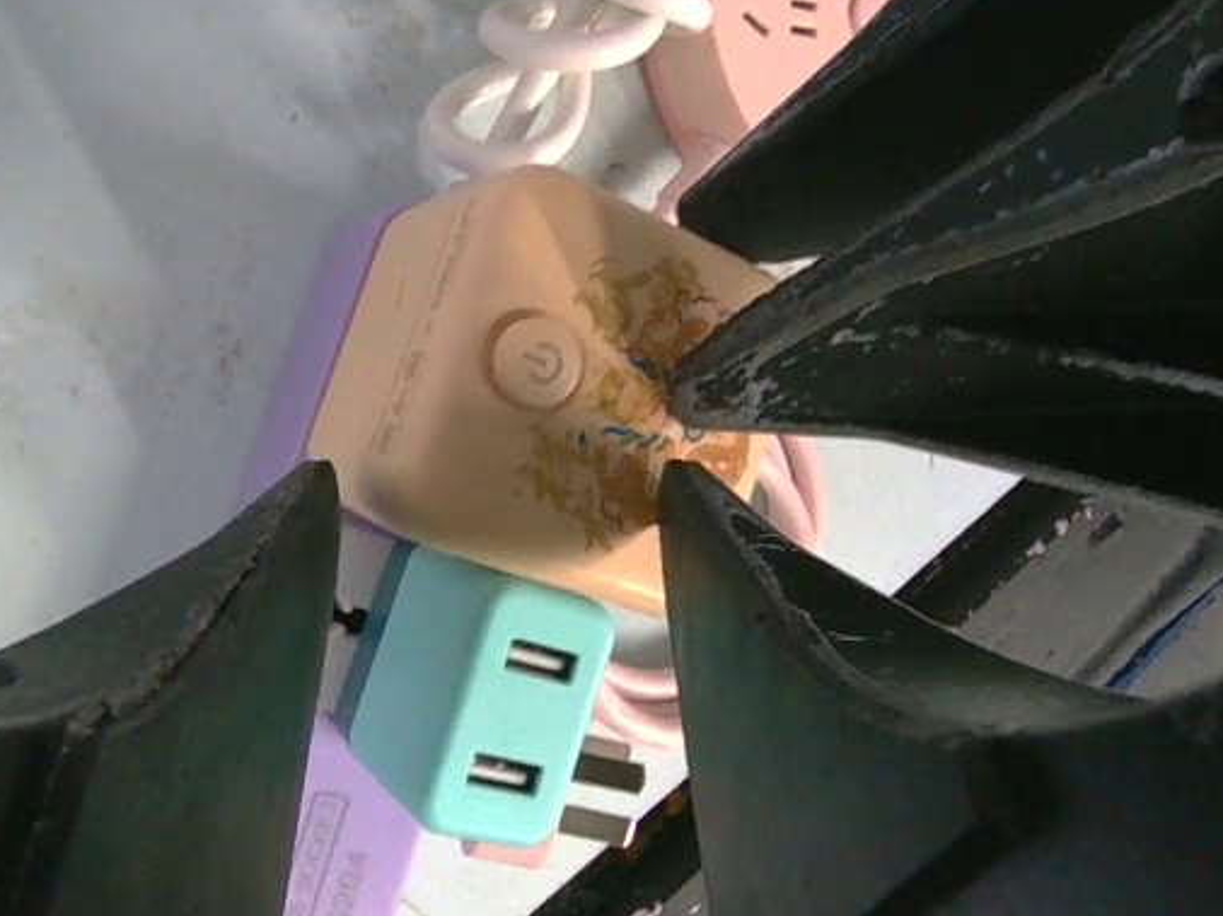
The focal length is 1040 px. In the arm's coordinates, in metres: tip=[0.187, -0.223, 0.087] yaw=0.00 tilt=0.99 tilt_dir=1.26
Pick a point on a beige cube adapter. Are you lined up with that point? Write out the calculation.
Beige cube adapter: at (496, 436)
Going straight down, the gripper lands at: (498, 483)
Error right in the picture ≈ -0.003 m
Error up in the picture ≈ 0.007 m
Picture right, in the arm's axes = (cos(yaw), sin(yaw)) = (cos(0.00), sin(0.00)) = (1.000, 0.000)
Picture up, in the arm's axes = (-sin(yaw), cos(yaw)) = (0.000, 1.000)
Move = error right × picture right + error up × picture up = -0.003 × (1.000, 0.000) + 0.007 × (0.000, 1.000) = (-0.003, 0.007) m
Goal = tip + move = (0.187, -0.223) + (-0.003, 0.007) = (0.184, -0.216) m
Length of the move = √((-0.003)² + 0.007²) = 0.008 m
Lined up (within 0.02 m)? 0.008 < 0.02, so yes
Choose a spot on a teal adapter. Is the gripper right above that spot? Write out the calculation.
Teal adapter: at (482, 646)
Going straight down, the gripper lands at: (498, 483)
Error right in the picture ≈ 0.001 m
Error up in the picture ≈ -0.025 m
Picture right, in the arm's axes = (cos(yaw), sin(yaw)) = (cos(0.00), sin(0.00)) = (1.000, 0.000)
Picture up, in the arm's axes = (-sin(yaw), cos(yaw)) = (0.000, 1.000)
Move = error right × picture right + error up × picture up = 0.001 × (1.000, 0.000) + (-0.025) × (0.000, 1.000) = (0.001, -0.025) m
Goal = tip + move = (0.187, -0.223) + (0.001, -0.025) = (0.188, -0.248) m
Length of the move = √(0.001² + (-0.025)²) = 0.025 m
Lined up (within 0.02 m)? 0.025 ≥ 0.02, so no
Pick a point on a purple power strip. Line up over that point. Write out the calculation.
Purple power strip: at (354, 835)
Going straight down, the gripper lands at: (498, 483)
Error right in the picture ≈ -0.006 m
Error up in the picture ≈ -0.068 m
Picture right, in the arm's axes = (cos(yaw), sin(yaw)) = (cos(0.00), sin(0.00)) = (1.000, 0.000)
Picture up, in the arm's axes = (-sin(yaw), cos(yaw)) = (0.000, 1.000)
Move = error right × picture right + error up × picture up = -0.006 × (1.000, 0.000) + (-0.068) × (0.000, 1.000) = (-0.006, -0.068) m
Goal = tip + move = (0.187, -0.223) + (-0.006, -0.068) = (0.181, -0.291) m
Length of the move = √((-0.006)² + (-0.068)²) = 0.068 m
Lined up before the move (within 0.02 m)? 0.068 ≥ 0.02, so no
